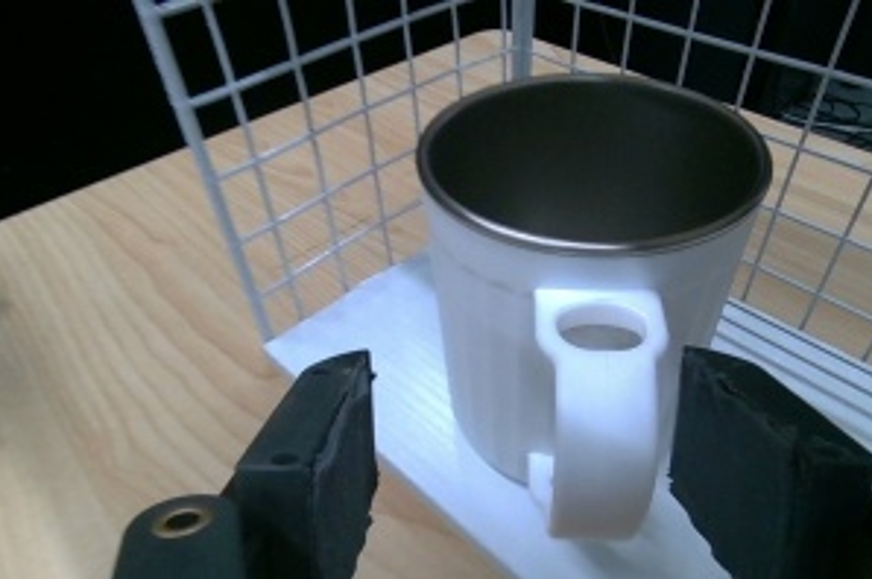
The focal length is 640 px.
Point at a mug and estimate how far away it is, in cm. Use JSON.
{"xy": [554, 279], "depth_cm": 14.7}
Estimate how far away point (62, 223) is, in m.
0.358
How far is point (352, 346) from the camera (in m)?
0.258
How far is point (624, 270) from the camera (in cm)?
14.4
